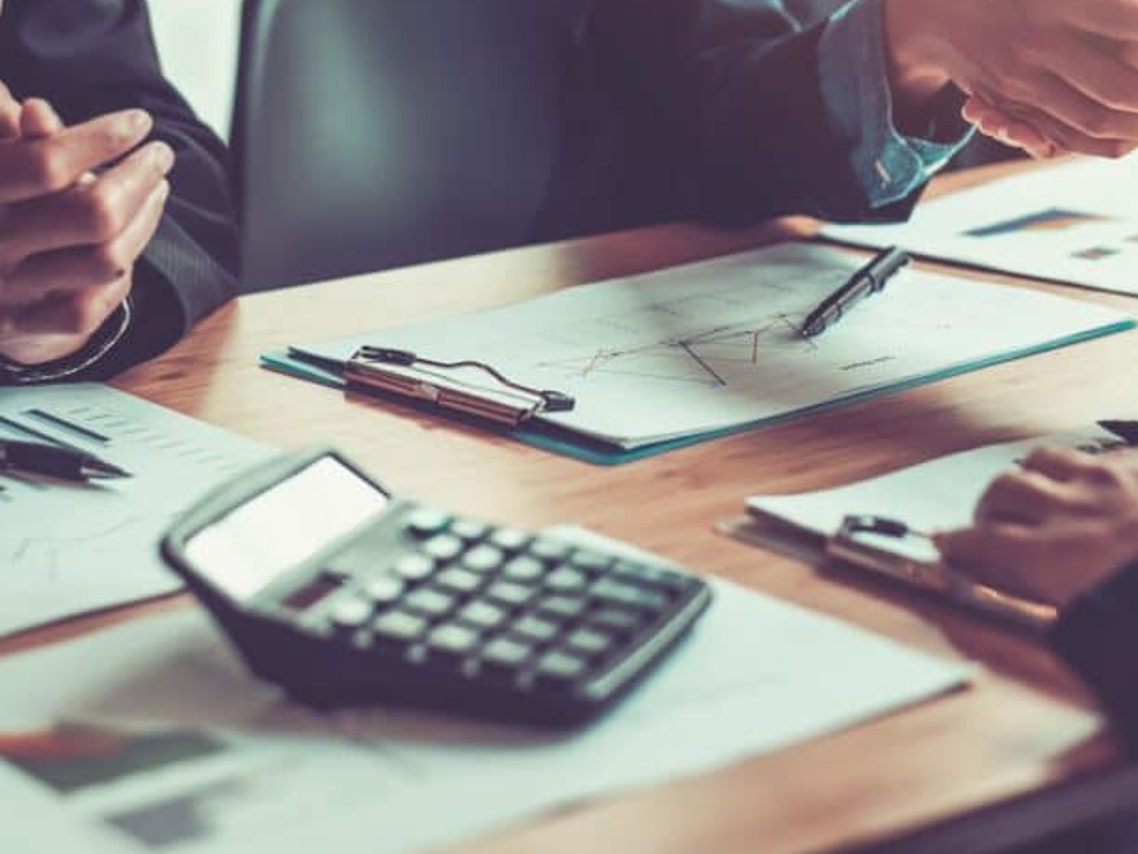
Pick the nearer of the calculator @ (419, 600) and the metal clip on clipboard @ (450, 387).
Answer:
calculator
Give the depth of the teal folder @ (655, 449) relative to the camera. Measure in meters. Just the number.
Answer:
1.098
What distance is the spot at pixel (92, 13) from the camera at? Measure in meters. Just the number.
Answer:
1.369
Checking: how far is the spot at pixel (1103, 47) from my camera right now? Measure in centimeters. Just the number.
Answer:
134.5
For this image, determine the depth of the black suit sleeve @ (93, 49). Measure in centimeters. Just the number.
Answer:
135.6
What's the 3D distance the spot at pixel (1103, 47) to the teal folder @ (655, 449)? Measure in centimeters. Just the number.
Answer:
34.2
